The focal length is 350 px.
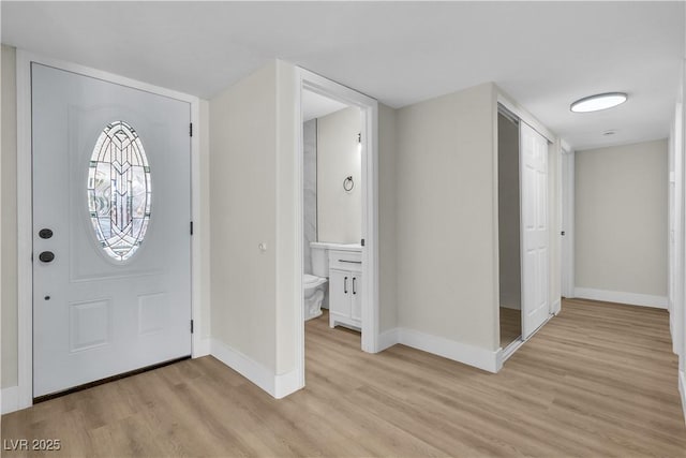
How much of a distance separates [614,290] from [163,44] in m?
6.15

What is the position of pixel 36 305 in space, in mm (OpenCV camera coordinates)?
(-1977, 492, 2252)

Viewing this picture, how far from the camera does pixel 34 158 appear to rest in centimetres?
224

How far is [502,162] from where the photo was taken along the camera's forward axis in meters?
4.71

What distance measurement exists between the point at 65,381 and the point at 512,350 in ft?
11.4

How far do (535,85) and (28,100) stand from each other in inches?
141

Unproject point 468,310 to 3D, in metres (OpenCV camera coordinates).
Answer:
(1.04, 0.67, 2.88)

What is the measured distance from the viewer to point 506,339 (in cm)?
346

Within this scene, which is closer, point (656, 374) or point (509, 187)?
point (656, 374)

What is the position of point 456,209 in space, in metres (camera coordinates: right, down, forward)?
(0.96, -0.16, 2.95)

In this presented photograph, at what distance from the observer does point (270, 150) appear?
7.81 feet

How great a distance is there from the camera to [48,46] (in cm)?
213

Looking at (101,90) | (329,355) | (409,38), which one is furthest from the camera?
(329,355)

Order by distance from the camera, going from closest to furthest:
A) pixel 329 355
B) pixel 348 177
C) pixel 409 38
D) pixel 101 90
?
pixel 409 38, pixel 101 90, pixel 329 355, pixel 348 177

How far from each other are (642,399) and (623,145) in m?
4.05

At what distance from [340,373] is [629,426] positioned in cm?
180

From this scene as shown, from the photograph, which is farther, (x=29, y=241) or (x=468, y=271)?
(x=468, y=271)

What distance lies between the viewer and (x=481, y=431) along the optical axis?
1.95 m

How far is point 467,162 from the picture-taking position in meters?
2.87

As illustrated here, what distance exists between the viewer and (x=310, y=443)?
6.09 feet

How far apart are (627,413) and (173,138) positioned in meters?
3.72

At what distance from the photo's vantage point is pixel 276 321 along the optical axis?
92.5 inches

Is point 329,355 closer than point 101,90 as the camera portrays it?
No
